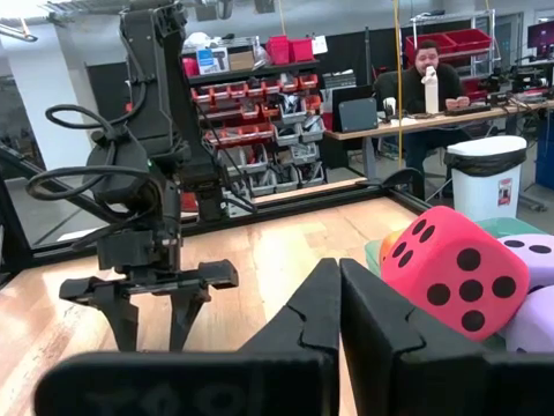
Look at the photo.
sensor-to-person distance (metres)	2.497
